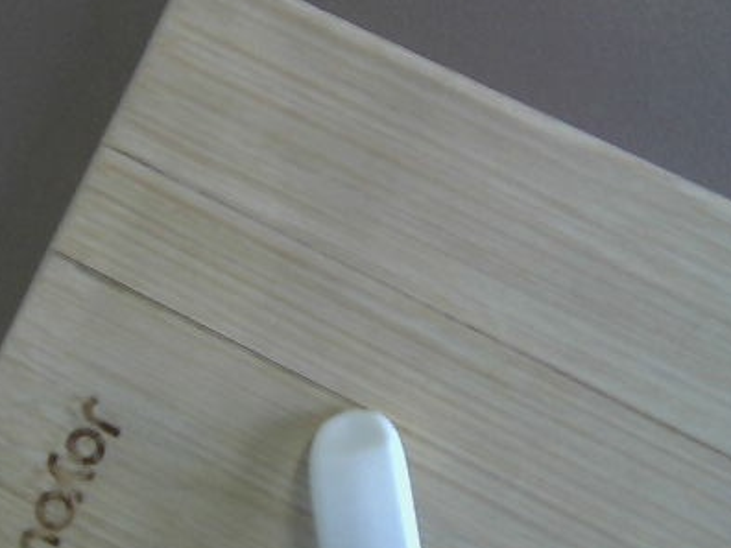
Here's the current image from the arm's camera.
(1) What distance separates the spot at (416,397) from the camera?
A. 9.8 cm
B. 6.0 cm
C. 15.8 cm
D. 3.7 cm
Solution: C
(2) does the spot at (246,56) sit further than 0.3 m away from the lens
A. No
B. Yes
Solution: A
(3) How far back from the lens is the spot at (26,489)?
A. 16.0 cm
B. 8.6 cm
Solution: A
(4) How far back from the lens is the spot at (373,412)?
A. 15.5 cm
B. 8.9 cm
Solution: A
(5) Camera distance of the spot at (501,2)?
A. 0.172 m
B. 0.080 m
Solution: A
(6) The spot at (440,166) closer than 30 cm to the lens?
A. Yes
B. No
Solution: A
